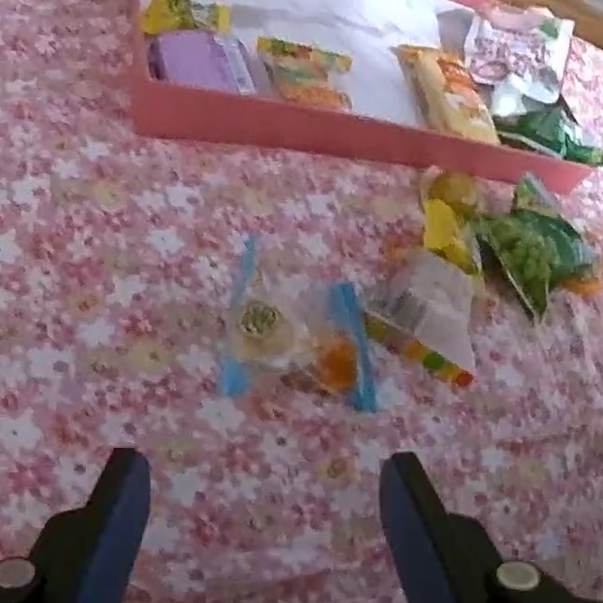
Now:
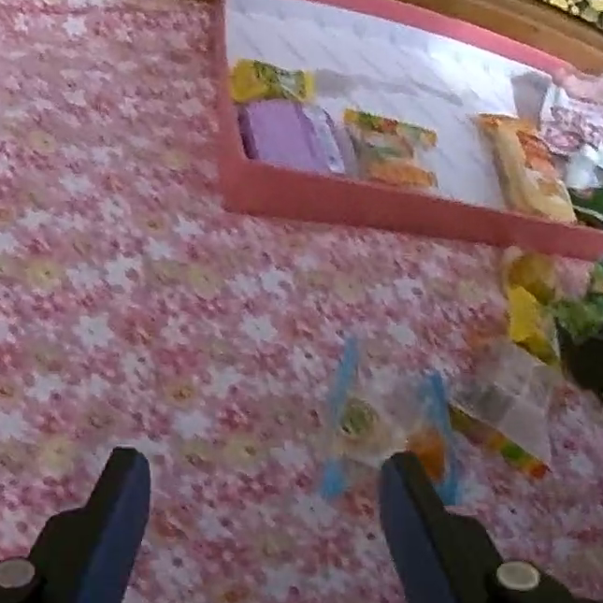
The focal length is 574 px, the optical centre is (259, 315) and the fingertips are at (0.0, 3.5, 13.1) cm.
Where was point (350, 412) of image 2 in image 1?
[253, 313]
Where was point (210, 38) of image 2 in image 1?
out of view
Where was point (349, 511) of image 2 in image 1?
[257, 416]
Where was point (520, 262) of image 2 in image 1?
[439, 180]
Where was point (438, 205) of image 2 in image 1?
[351, 122]
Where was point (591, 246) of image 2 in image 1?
[515, 166]
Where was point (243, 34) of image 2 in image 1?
out of view
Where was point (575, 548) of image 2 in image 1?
[506, 459]
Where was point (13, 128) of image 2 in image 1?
out of view
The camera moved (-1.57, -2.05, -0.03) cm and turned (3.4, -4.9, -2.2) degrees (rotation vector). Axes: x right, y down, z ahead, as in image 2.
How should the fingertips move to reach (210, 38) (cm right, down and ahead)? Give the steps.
In image 1: out of view, so can't triangulate
Depth: about 30.7 cm
Right of the camera: about -2.9 cm
Down from the camera: about -16.2 cm
From the fingertips = (right, down, depth) - fingertips = (-2.9, -16.2, 30.7) - (0.0, 3.5, 13.1) = (-2.9, -19.7, 17.6) cm
Between the fingers? no
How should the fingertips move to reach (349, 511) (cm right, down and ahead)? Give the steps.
In image 1: (257, 416)
Lens distortion: too large to triangulate
Depth: about 17.4 cm
Right of the camera: about 2.9 cm
Down from the camera: about 6.3 cm
From the fingertips = (right, down, depth) - fingertips = (2.9, 6.3, 17.4) - (0.0, 3.5, 13.1) = (2.9, 2.8, 4.3) cm
Between the fingers? no
